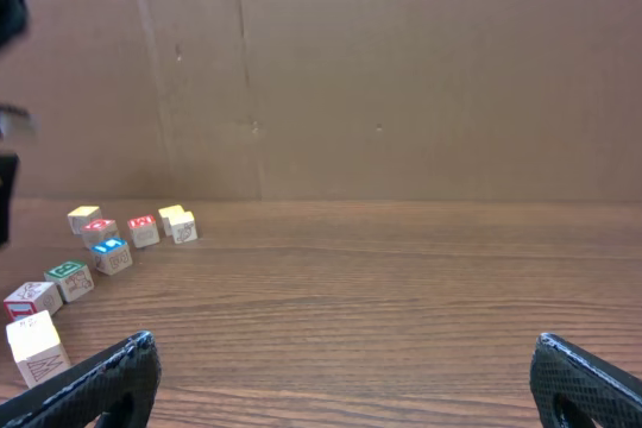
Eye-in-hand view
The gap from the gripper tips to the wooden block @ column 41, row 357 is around 32.7 cm.
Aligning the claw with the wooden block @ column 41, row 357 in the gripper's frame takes 24.1 cm left and 16.0 cm down.
